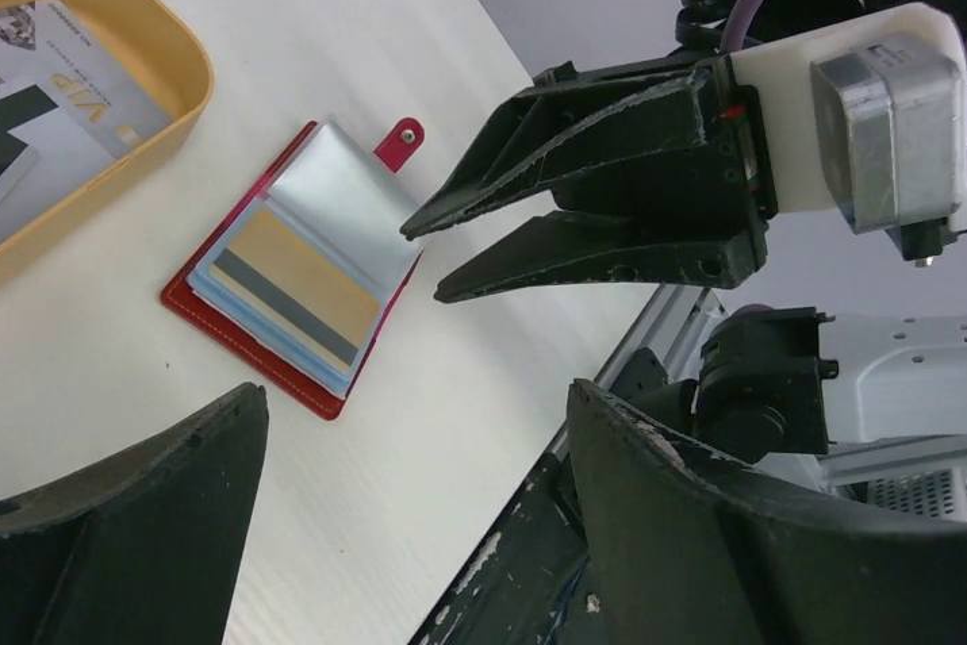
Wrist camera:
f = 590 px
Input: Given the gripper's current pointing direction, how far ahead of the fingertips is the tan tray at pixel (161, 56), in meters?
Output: Estimated 0.210 m.
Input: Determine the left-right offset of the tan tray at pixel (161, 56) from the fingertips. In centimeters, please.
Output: It comes to 12.9 cm left.
